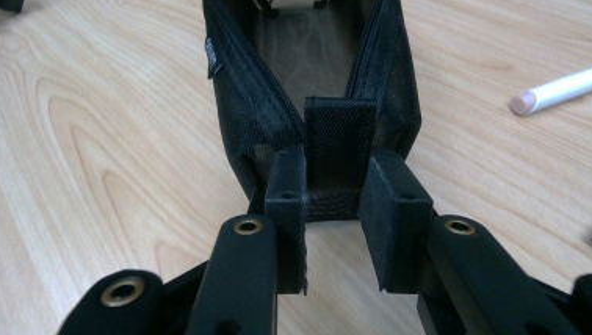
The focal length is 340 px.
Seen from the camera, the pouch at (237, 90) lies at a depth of 10.7 centimetres.
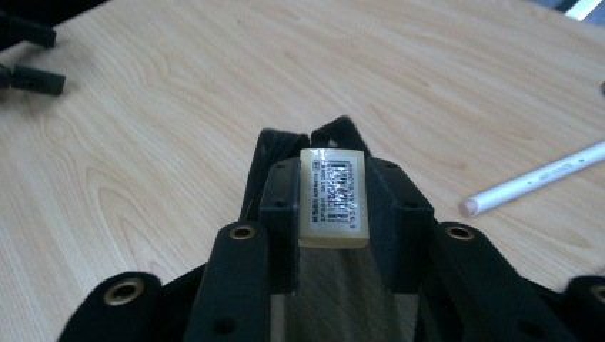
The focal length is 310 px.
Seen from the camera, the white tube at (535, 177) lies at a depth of 22.7 centimetres.
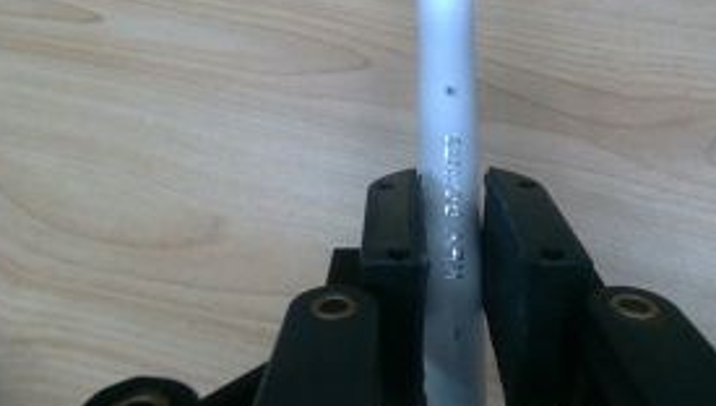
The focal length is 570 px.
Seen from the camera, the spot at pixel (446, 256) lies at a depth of 9.6 centimetres.
